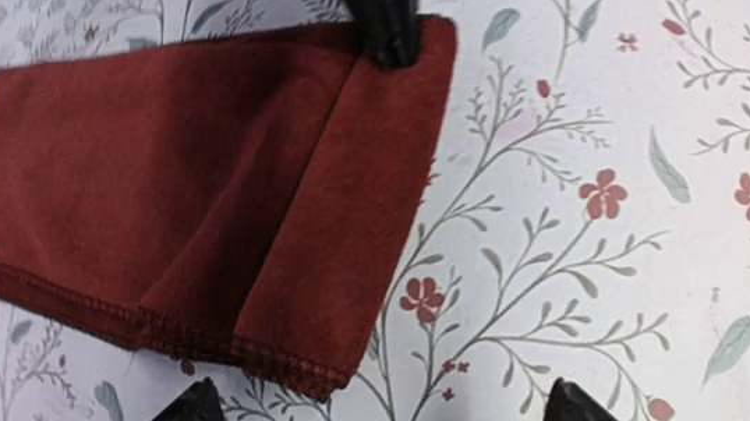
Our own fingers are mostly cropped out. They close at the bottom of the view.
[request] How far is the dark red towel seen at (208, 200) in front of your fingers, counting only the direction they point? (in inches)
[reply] 3.6 inches forward.
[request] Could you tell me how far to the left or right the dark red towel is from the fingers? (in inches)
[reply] For the dark red towel: 2.7 inches left.
